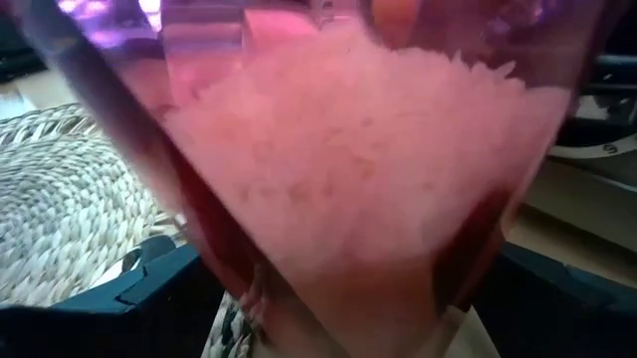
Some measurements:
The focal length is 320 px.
Q1. How far off is the surface at (614,275) from whoever took this picture?
A1. About 106 mm.

Q2. Which is farther from the spot the photo was taken from, the surface at (77,241) or the surface at (626,182)?
A2. The surface at (77,241) is further away.

Q3. The surface at (113,159) — depth?
A3. Looks like 209 mm.

Q4. Distance of the surface at (202,273) from the lens?
A4. Estimated at 86 mm.

Q5. the depth at the surface at (611,250)?
A5. Somewhere near 110 mm.

